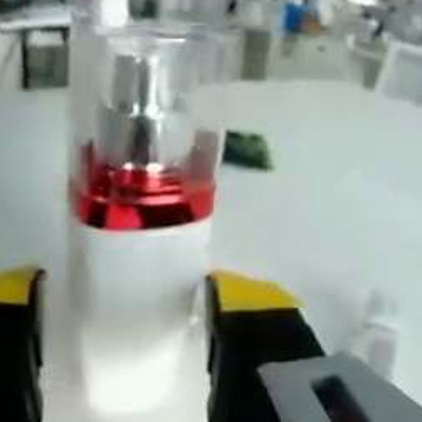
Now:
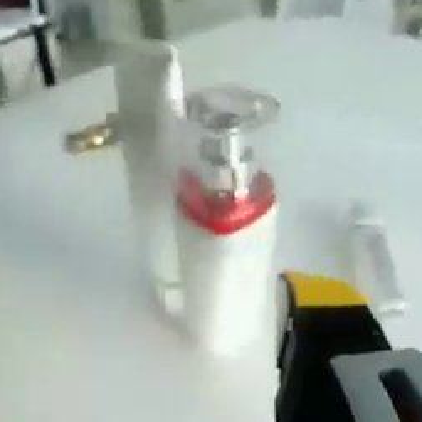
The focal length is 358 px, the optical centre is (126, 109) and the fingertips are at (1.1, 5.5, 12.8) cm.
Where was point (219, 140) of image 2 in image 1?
[134, 68]
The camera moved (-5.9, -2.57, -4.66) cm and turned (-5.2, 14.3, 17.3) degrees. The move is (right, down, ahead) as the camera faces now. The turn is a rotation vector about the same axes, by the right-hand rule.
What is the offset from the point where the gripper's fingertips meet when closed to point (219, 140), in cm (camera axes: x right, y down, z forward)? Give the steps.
Match in image 1: (134, 68)
Lens distortion: small
With the camera's turn undone = (134, 68) rotated by (5.2, -14.3, -17.3) degrees = (26, 47)
Shift in x = 26 - 219 = -193 px
Pixels from centre = 26 - 126 = -100 px
Depth = (focal length * move right - pixels from centre * move ahead) / shift = (358 * (-5.9) - (-100) * (-4.66)) / (-193) = (-2112.2 - 466) / (-193) = -2578.2 / (-193) = 13.4 cm
Right of the camera = (x - centre x) * depth / focal length = (219 - 126) * 13.4 / 358 = 3.5 cm
Down from the camera = (y - centre y) * depth / focal length = (140 - 109) * 13.4 / 358 = 1.2 cm
Offset = (right, down, depth) - fingertips = (3.5, 1.2, 13.4) - (1.1, 5.5, 12.8) = (2.4, -4.3, 0.6) cm
If I closed now, would that point be between the fingertips? no
